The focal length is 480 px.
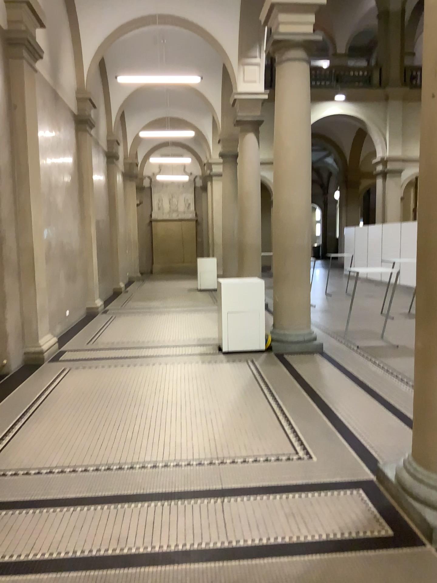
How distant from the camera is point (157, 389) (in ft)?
16.3

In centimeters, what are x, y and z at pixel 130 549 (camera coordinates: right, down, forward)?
(-45, 134, 246)

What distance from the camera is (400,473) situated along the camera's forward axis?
2.83m

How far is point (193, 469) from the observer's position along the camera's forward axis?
3.29 metres

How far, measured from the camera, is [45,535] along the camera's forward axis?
259cm

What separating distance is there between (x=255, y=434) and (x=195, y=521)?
122cm

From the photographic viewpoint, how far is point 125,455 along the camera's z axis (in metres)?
3.53

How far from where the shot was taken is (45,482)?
316 cm

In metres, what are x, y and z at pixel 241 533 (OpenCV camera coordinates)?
(0.13, 1.32, 2.58)

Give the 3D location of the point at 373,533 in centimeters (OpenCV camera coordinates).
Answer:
(81, 129, 252)

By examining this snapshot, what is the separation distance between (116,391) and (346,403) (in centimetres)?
225

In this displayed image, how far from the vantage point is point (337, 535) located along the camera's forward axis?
2.52 metres

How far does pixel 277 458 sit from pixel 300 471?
24 cm

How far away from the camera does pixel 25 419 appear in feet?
13.8

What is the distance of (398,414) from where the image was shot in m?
4.20
